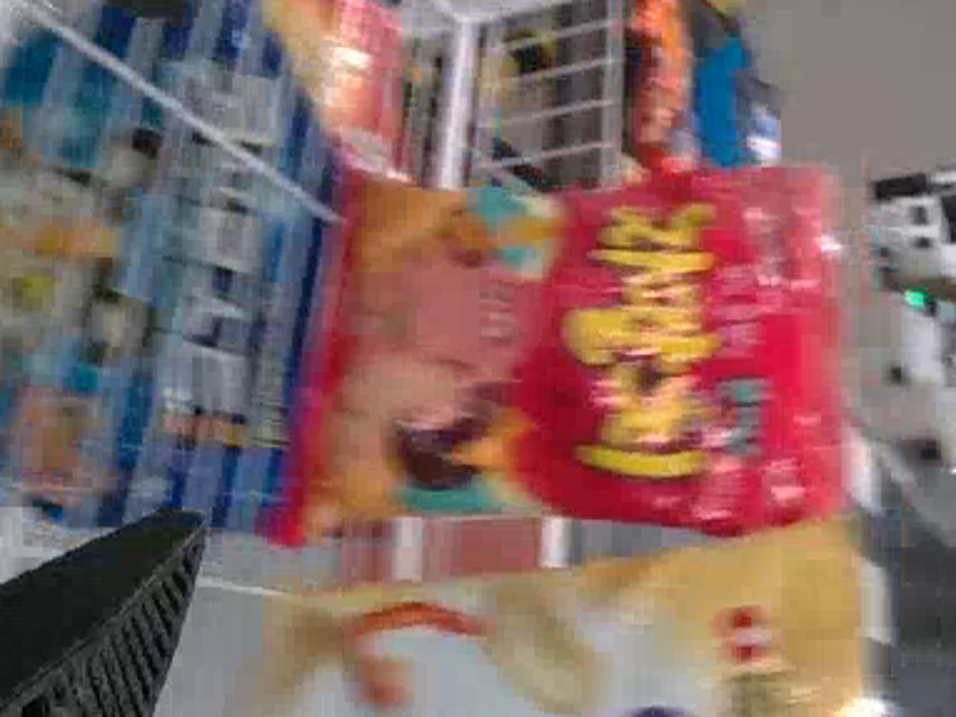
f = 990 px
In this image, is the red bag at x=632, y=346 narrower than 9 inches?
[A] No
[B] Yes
B
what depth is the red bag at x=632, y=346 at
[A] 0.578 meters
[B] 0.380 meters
B
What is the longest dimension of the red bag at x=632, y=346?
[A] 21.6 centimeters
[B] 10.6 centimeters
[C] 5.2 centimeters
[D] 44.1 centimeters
A
